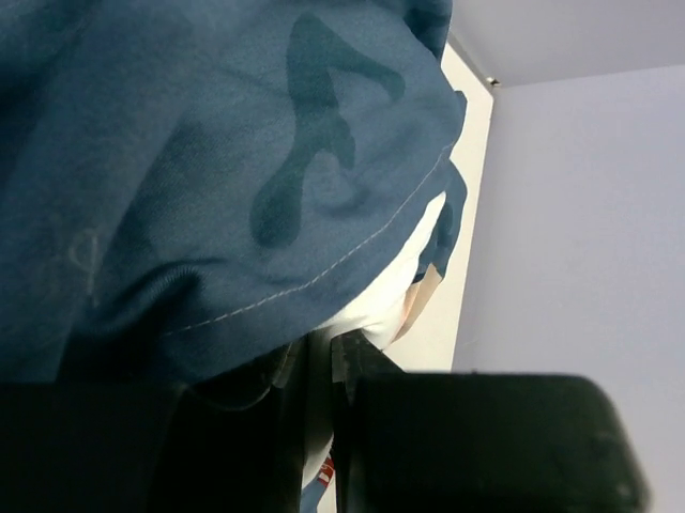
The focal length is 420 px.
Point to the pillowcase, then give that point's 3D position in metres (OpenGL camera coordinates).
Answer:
(215,160), at (-0.031, 0.026, -0.106)

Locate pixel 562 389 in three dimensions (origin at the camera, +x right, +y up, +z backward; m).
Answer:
(0.018, -0.010, -0.033)

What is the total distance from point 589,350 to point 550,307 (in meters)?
0.083

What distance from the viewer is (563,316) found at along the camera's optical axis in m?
0.656

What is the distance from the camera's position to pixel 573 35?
0.553 meters

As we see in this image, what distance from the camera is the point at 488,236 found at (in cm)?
73.9

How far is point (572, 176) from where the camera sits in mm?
662

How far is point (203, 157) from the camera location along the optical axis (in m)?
0.104

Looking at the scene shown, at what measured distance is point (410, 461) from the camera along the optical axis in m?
0.031

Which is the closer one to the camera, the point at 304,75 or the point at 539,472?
the point at 539,472

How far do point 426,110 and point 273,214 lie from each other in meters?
0.077

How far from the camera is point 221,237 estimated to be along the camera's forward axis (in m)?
0.102

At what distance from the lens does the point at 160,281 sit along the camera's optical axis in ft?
0.309

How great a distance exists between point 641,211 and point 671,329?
0.172 meters

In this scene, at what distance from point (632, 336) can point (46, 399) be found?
2.391 feet

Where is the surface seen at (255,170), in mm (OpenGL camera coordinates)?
(-22, 25, -111)

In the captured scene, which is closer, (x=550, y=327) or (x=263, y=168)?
(x=263, y=168)

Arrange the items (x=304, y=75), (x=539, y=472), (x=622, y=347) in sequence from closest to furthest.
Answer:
1. (x=539, y=472)
2. (x=304, y=75)
3. (x=622, y=347)
